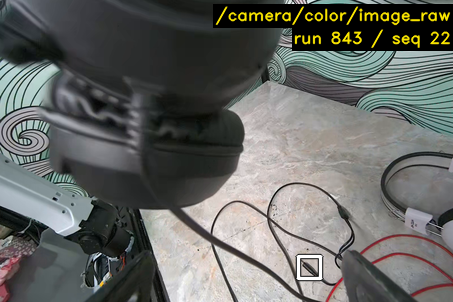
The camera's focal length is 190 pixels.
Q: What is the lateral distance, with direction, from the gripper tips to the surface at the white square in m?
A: 0.121 to the right
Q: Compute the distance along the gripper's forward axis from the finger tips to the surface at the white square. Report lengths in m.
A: 0.172
